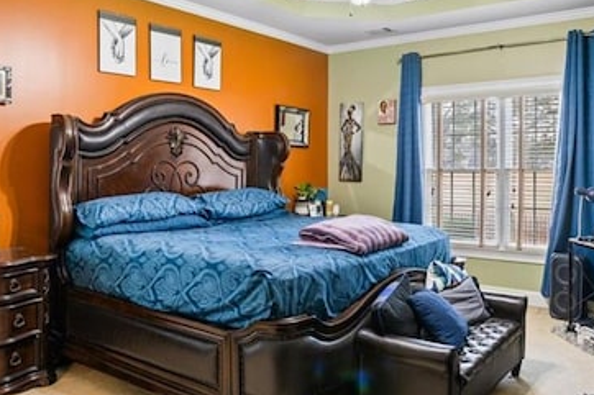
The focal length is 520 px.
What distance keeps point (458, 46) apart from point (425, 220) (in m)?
1.94

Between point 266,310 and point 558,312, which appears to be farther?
point 558,312

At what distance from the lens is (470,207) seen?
5.42 metres

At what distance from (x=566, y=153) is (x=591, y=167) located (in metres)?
0.25

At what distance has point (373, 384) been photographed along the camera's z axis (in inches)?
109

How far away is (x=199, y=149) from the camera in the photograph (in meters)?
4.87

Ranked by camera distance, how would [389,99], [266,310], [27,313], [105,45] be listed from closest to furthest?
[266,310], [27,313], [105,45], [389,99]

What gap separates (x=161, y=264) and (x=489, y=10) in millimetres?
3731

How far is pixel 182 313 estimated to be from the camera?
2.94 metres

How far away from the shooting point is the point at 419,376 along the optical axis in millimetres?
2560

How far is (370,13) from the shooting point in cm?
530

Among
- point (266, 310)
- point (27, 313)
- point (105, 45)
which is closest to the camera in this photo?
point (266, 310)

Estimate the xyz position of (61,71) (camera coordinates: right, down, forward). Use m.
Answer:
(-1.78, -0.97, 4.11)

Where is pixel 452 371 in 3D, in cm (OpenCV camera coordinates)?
(75, 83, 246)

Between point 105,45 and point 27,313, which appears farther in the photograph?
point 105,45

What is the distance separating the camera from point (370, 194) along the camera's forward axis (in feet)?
20.2

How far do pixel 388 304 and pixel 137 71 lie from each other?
3066mm

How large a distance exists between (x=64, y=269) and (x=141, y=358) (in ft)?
3.45

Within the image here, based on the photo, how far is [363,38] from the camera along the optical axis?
5.96 meters

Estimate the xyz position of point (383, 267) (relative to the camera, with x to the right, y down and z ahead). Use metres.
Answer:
(0.54, 0.43, 3.16)

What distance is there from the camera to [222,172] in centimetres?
508

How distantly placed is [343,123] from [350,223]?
10.5 ft

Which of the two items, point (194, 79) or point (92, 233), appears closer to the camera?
point (92, 233)
